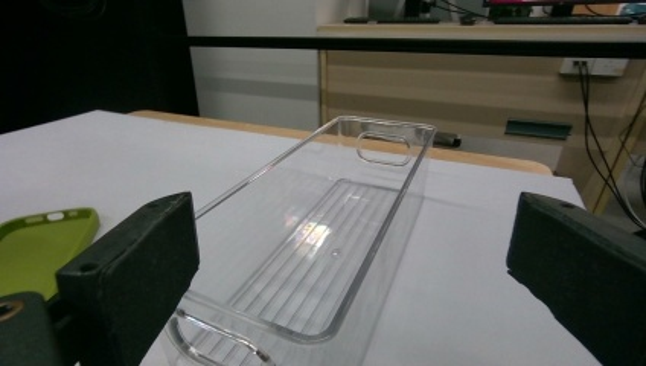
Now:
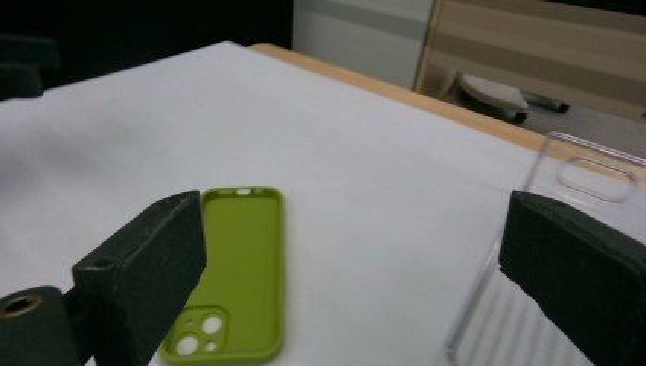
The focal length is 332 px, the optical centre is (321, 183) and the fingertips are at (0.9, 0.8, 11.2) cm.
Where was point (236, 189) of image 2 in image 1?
[47, 215]
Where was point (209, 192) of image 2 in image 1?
[11, 222]
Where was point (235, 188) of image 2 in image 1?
[45, 214]
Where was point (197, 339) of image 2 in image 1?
out of view
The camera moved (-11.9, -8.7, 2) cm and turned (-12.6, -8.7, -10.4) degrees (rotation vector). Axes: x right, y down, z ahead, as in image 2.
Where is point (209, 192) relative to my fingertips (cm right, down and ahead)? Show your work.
Match in image 1: (11, 222)
Lens distortion: small
Without the rotation = (11, 222) rotated by (12.6, 8.7, 10.4) degrees = (95, 102)
Parallax in x = 95 - 209 = -114 px
Pixels from centre = 95 - 321 = -226 px
Depth = (focal length * move right - pixels from centre * move ahead) / parallax = (332 * (-11.9) - (-226) * 2) / (-114) = (-3950.8 - (-452)) / (-114) = -3498.8 / (-114) = 30.7 cm
Right of the camera = (x - centre x) * depth / focal length = (209 - 321) * 30.7 / 332 = -10.4 cm
Down from the camera = (y - centre y) * depth / focal length = (192 - 183) * 30.7 / 332 = 0.8 cm
From the fingertips = (right, down, depth) - fingertips = (-10.4, 0.8, 30.7) - (0.9, 0.8, 11.2) = (-11.3, 0.0, 19.5) cm
If I closed now, would that point be between the fingertips? no
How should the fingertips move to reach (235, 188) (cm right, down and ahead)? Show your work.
Match in image 1: (45, 214)
Lens distortion: small
Without the rotation = (45, 214) rotated by (12.6, 8.7, 10.4) degrees = (122, 100)
Parallax in x = 122 - 235 = -113 px
Pixels from centre = 122 - 321 = -199 px
Depth = (focal length * move right - pixels from centre * move ahead) / parallax = (332 * (-11.9) - (-199) * 2) / (-113) = (-3950.8 - (-398)) / (-113) = -3552.8 / (-113) = 31.4 cm
Right of the camera = (x - centre x) * depth / focal length = (235 - 321) * 31.4 / 332 = -8.1 cm
Down from the camera = (y - centre y) * depth / focal length = (188 - 183) * 31.4 / 332 = 0.5 cm
From the fingertips = (right, down, depth) - fingertips = (-8.1, 0.5, 31.4) - (0.9, 0.8, 11.2) = (-9.0, -0.3, 20.2) cm
If I closed now, would that point be between the fingertips? no
